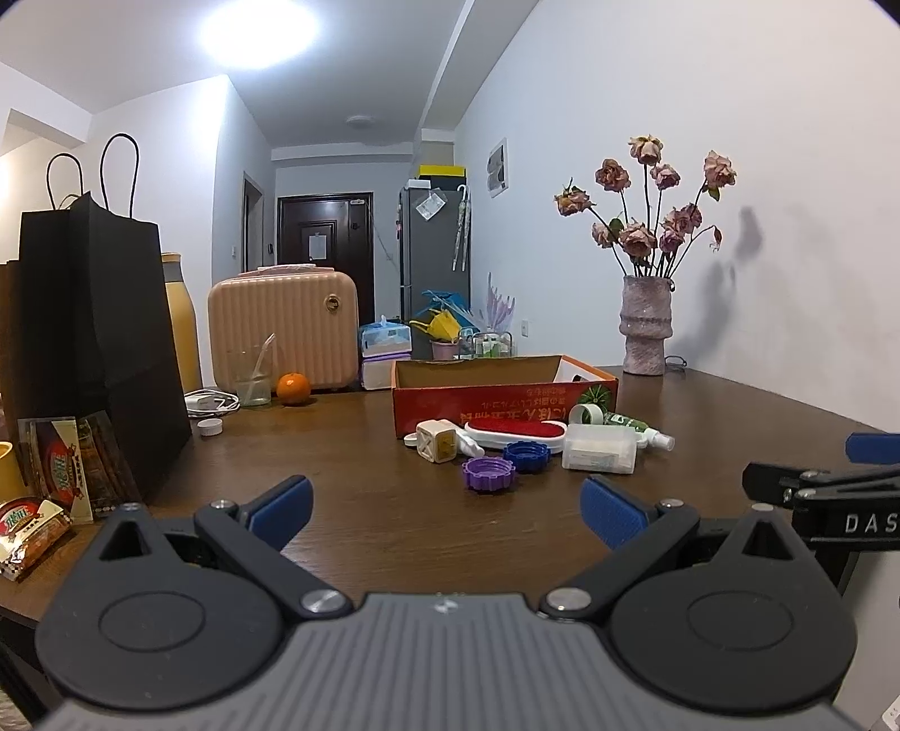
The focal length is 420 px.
Operator: A laser rangefinder at the camera fires one pulse that strikes both the orange at column 295, row 389 and the purple cap at column 485, row 473. Does the reflection off the orange at column 295, row 389 come back later?
Robot: Yes.
Operator: If you stood opposite the camera facing the lens, which side is the orange at column 295, row 389 on, right or left?
Robot: Right.
Operator: With one ping from a sonar on the camera, would it pick up the echo off the orange at column 295, row 389 before the one off the purple cap at column 485, row 473?
Robot: No.
Operator: Suppose the purple cap at column 485, row 473 is to be moved into the orange at column 295, row 389's column of the photo. Is the needed shift toward the left?
Robot: Yes.
